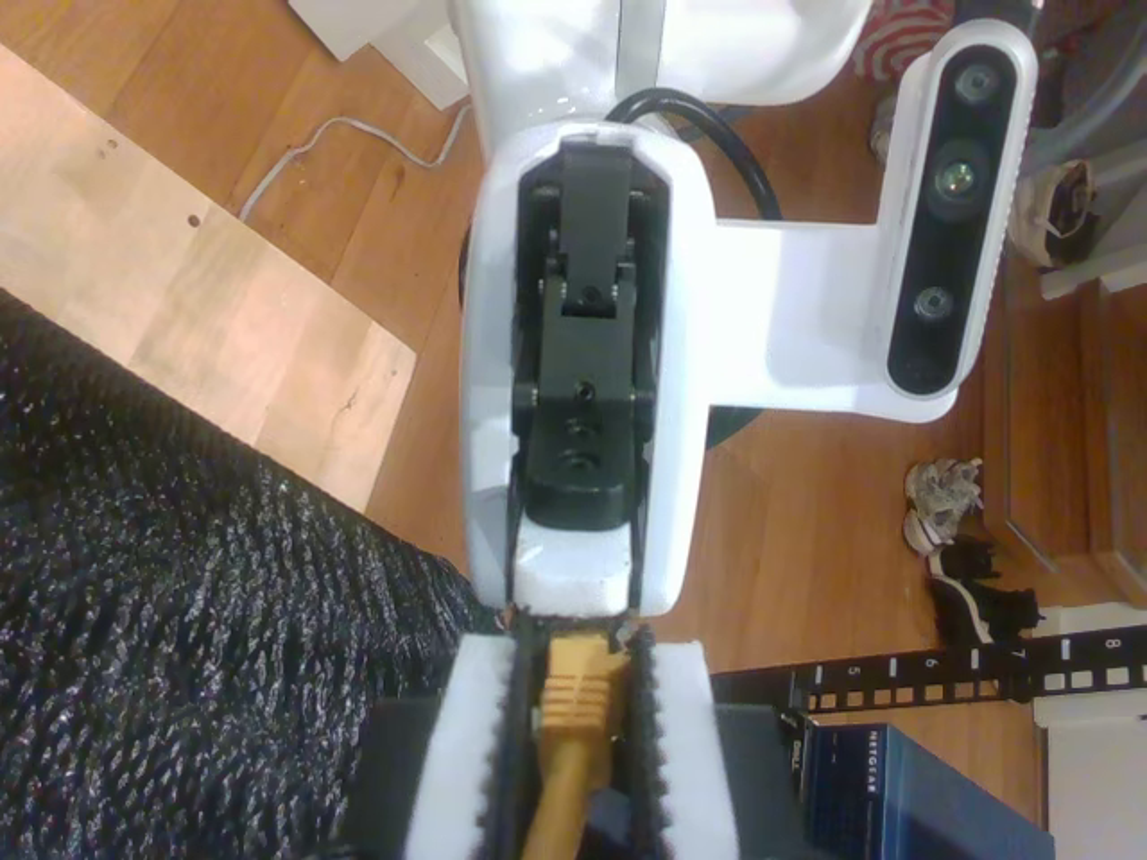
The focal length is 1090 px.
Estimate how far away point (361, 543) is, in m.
0.61
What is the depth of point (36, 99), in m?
0.65
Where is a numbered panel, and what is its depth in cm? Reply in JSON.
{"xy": [970, 676], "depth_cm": 55.2}
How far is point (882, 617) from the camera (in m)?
2.75
